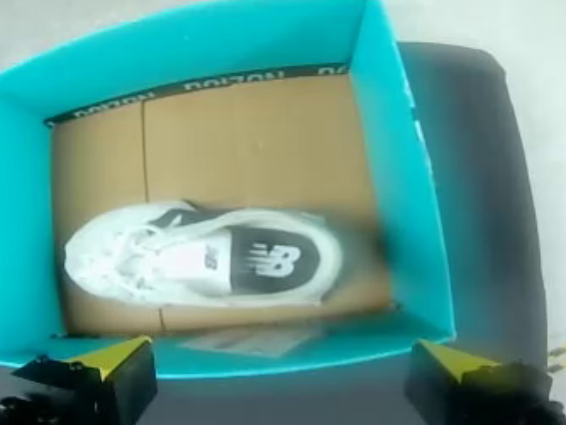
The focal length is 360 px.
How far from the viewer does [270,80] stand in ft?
1.303

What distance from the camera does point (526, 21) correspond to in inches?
16.44

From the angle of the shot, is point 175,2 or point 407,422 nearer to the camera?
point 407,422

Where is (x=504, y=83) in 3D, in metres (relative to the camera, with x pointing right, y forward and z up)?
(0.297, 0.393, 0.174)

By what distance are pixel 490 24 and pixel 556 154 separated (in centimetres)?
21.6

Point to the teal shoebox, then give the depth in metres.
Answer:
(11, 229), 0.306 metres

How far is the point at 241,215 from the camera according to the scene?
307mm

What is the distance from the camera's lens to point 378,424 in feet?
1.163

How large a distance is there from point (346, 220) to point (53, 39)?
51.8cm

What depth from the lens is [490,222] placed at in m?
0.374

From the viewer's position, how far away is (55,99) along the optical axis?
341 millimetres

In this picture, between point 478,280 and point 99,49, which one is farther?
point 478,280

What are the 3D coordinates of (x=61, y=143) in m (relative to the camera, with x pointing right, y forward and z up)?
(-0.290, 0.398, 0.091)

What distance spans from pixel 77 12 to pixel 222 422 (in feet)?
2.045

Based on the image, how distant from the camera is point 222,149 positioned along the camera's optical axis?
0.391 metres

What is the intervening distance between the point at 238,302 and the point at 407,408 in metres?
0.246

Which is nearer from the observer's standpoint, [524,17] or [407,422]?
[407,422]

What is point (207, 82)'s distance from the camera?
1.260ft
